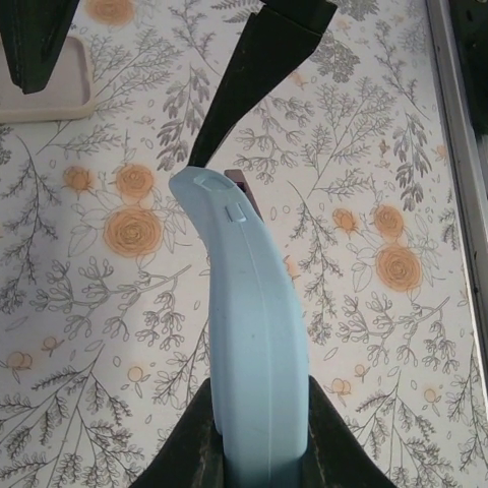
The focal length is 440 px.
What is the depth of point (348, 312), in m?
0.320
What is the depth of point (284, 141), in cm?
36.8
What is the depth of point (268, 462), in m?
0.067
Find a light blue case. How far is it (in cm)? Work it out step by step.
Pixel: (258, 338)
Endpoints: (209, 333), (301, 315)
Span in the image = √((301 - 209)² + (333 - 315)²) = 94 px
Real span ≈ 1.5 cm
Depth = focal length · real span / span in the image = 440 · 1.5 / 94 = 7.0 cm
